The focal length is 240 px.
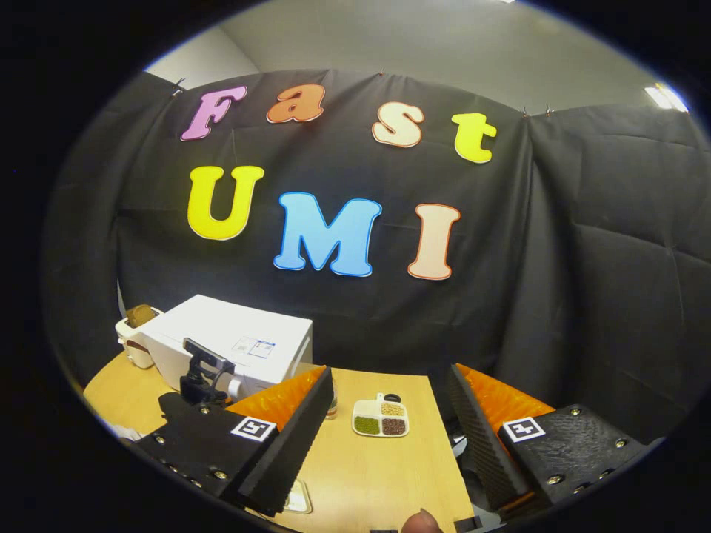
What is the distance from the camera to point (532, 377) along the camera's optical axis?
521 mm

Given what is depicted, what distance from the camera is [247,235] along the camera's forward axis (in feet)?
2.535

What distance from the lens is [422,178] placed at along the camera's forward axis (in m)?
0.732

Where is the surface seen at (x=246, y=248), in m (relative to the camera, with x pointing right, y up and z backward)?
(-0.393, 0.074, -0.780)

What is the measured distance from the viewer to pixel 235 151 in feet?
2.344

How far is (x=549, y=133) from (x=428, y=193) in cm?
60.8

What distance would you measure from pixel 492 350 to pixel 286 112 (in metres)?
1.312

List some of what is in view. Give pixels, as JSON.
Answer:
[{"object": "white toaster", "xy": [133, 341]}]

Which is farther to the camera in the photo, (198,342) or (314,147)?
(314,147)

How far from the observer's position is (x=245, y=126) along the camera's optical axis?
0.696m

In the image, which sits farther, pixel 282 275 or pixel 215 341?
pixel 282 275

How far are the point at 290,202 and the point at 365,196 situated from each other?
0.254 m

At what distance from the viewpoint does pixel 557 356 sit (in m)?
0.467

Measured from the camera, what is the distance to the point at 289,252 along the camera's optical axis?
0.785m

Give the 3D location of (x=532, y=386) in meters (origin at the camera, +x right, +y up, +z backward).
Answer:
(0.554, -0.447, -0.509)

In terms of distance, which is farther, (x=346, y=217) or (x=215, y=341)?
(x=346, y=217)

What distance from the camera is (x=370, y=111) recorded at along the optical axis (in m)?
0.694

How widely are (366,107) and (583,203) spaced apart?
823 mm
